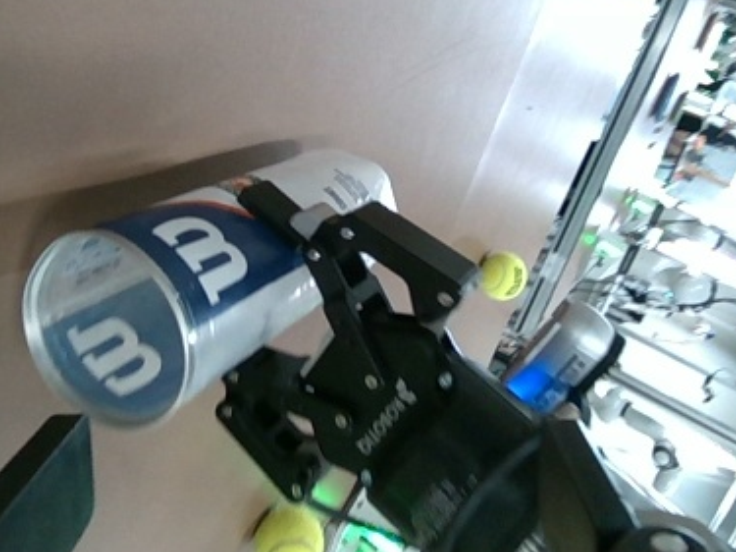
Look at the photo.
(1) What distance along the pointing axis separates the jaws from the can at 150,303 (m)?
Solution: 0.096 m
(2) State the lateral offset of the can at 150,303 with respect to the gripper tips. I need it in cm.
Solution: left 6.3 cm
